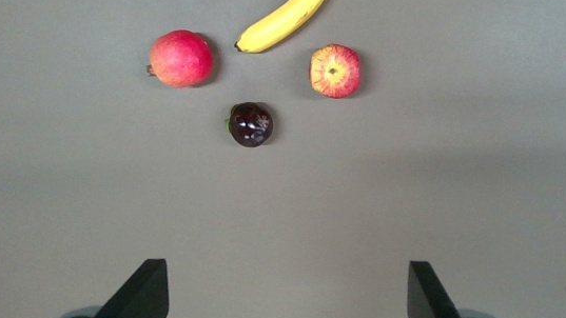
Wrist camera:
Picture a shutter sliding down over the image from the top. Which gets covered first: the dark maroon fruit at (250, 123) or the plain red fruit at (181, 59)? the plain red fruit
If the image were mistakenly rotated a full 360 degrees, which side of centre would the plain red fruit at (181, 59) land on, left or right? left
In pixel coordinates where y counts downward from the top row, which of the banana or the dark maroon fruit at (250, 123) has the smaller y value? the banana
